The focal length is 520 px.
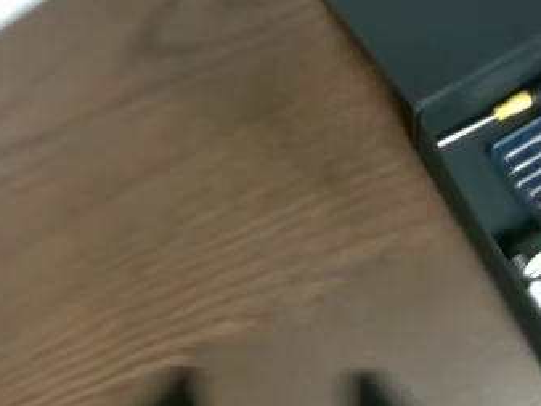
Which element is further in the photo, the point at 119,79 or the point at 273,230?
the point at 119,79

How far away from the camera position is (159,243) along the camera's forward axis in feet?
1.38

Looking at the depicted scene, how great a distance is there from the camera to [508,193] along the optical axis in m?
0.36

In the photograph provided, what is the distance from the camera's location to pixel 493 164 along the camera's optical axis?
362 millimetres

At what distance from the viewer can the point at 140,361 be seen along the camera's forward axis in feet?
1.34

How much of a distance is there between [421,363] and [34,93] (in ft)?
1.31

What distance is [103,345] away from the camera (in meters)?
0.42

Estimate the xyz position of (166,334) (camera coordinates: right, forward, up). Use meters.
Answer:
(-0.082, 0.408, -0.103)

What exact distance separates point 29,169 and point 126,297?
15.0 centimetres

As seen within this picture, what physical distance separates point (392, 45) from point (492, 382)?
25.0 centimetres

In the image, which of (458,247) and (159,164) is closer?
(458,247)

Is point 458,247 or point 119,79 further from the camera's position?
point 119,79

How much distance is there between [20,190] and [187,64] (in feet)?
0.61

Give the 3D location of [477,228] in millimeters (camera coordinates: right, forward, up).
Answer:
(128, 319, -16)

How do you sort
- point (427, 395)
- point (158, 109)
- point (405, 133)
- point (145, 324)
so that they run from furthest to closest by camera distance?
point (158, 109)
point (145, 324)
point (405, 133)
point (427, 395)

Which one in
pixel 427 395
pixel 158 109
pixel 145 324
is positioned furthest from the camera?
pixel 158 109

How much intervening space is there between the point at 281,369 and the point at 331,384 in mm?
38

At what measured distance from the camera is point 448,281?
0.36 meters

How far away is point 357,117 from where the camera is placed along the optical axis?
398 mm

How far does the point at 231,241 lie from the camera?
407 mm

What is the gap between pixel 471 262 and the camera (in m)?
0.36

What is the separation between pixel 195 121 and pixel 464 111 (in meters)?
0.21

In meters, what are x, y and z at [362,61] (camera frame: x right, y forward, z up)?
(0.071, 0.404, 0.109)
